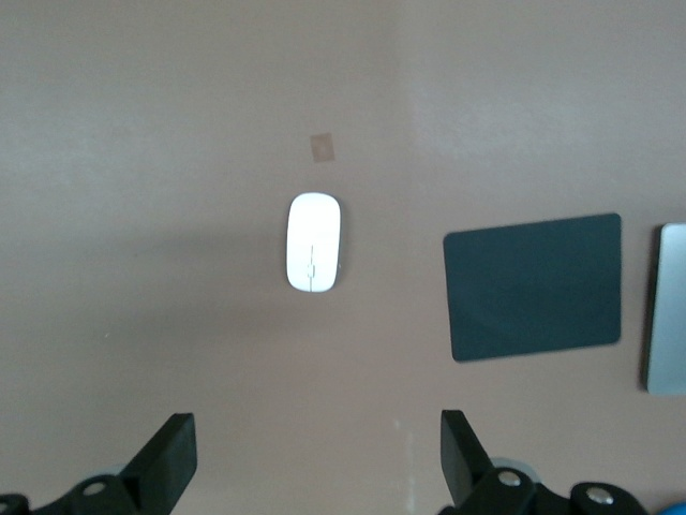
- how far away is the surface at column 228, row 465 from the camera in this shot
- 21.3 inches
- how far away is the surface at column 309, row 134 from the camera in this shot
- 18.1 inches
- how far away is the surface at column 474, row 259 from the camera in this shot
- 19.1 inches
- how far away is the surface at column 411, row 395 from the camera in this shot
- 20.5 inches
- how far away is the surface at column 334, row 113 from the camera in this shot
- 18.0 inches
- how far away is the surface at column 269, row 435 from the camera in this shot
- 21.0 inches
